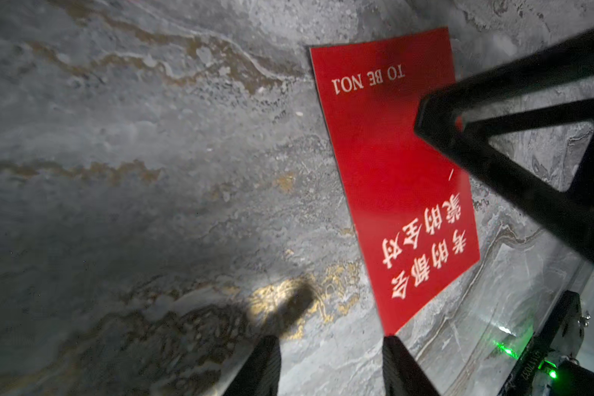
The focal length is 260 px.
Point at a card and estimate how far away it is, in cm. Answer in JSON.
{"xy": [406, 189], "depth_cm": 14.5}
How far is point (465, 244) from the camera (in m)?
0.180
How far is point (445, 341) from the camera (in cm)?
17.6
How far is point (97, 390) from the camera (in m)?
0.081
